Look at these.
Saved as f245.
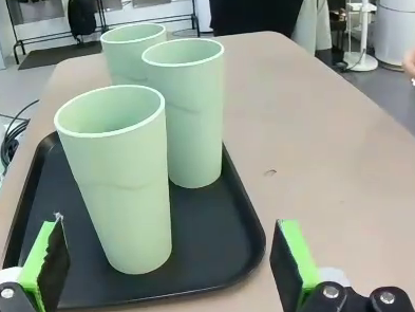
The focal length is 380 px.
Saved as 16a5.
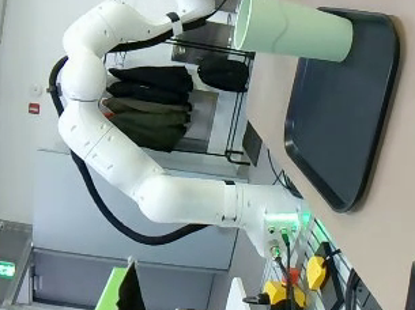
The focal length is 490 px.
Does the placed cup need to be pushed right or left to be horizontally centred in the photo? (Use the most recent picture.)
Left.

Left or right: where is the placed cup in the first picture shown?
Left.

